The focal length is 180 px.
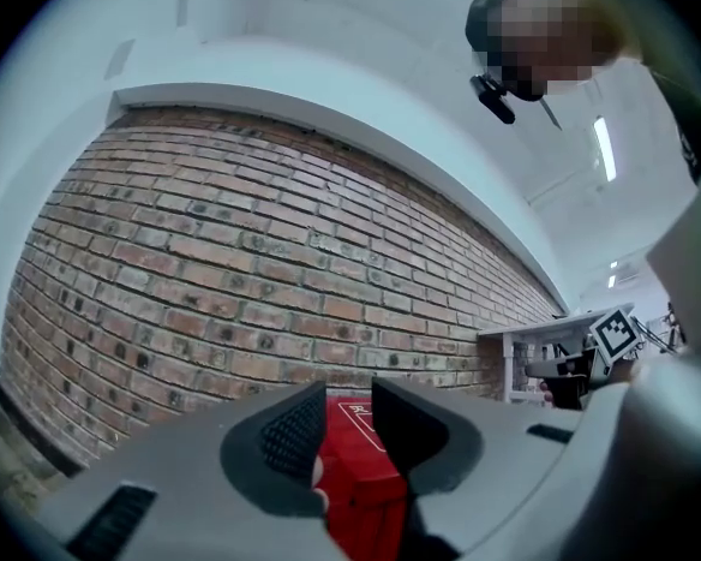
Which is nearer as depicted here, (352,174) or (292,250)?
(292,250)

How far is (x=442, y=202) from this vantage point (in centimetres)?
88.8

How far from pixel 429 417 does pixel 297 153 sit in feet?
2.592

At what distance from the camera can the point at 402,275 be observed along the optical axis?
59.4 cm

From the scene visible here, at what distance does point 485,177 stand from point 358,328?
1.482 m

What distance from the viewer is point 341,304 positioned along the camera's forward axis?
0.473 meters

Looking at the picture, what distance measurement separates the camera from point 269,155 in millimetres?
541

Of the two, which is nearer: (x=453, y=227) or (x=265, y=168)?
(x=265, y=168)

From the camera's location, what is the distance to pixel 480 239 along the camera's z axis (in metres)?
0.961

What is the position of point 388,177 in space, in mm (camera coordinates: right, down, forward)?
(170, -468, 755)

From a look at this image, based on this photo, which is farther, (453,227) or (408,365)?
(453,227)

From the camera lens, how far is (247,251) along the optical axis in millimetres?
418

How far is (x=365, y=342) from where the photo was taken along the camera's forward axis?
465 millimetres

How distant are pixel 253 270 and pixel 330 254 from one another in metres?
0.211

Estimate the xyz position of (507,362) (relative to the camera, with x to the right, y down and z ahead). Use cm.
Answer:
(60.5, 30.7, 53.0)

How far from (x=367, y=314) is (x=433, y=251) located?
423 mm

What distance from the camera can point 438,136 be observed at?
3.044 feet

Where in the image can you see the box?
[366, 485]
